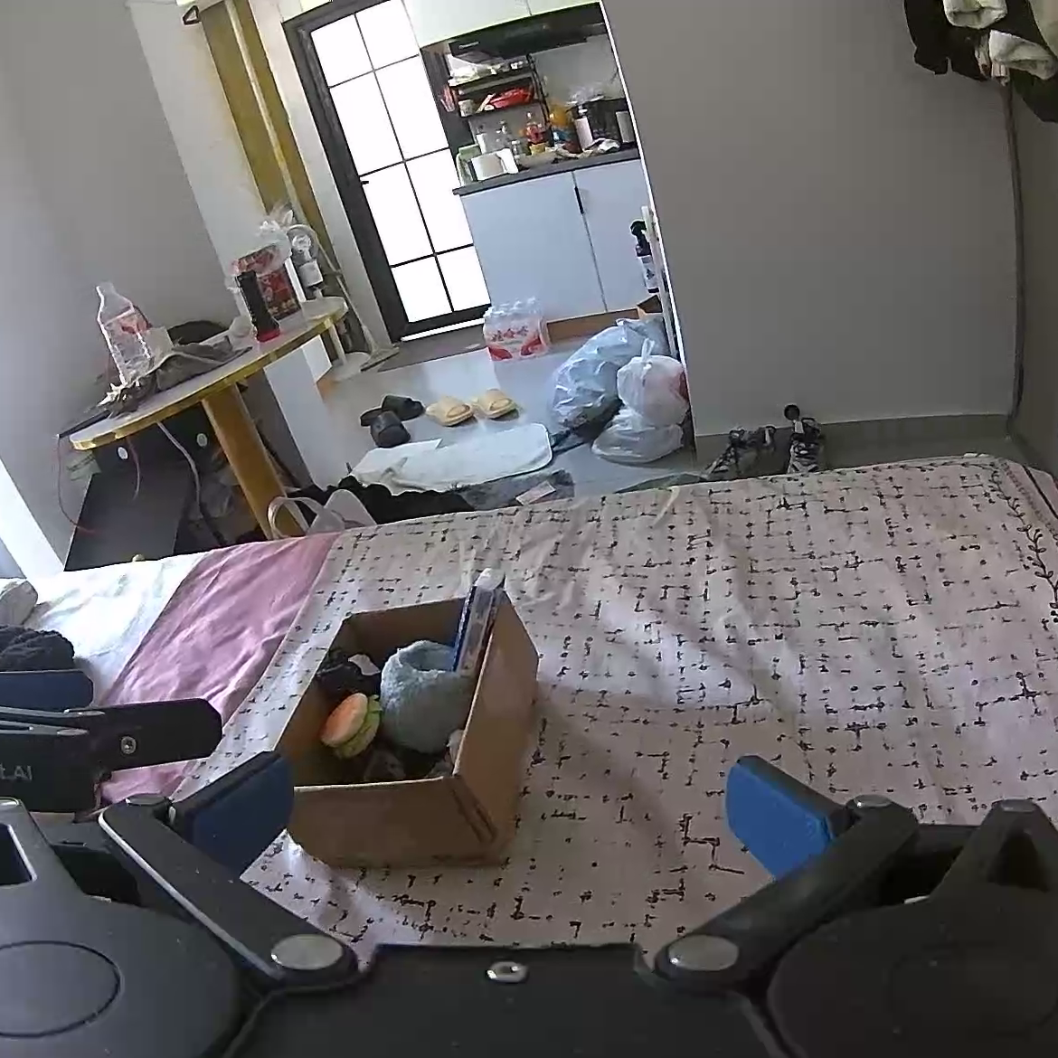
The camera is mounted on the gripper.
Look at the black cloth located at <14, 647>: is the box located at <455, 818> to its left or its right in the photo? Answer: Right
Quick one: in the image, is the box located at <455, 818> down or up from the white plastic bag located at <511, 328>? Answer: Down
Which horizontal direction in the frame leads the white plastic bag located at <511, 328> to the black cloth located at <14, 647>? Answer: Left
Taking the white plastic bag located at <511, 328> as the reference, is the box located at <455, 818> closer or farther from the camera's point of view? Answer: Closer
To get to the box located at <455, 818>, what vertical direction in the photo does the black cloth located at <14, 647> need to move in? Answer: Down
hey, quick one: if someone slid the box located at <455, 818> over to the black cloth located at <14, 647>, would it be getting closer to the camera or farther from it? Answer: Farther
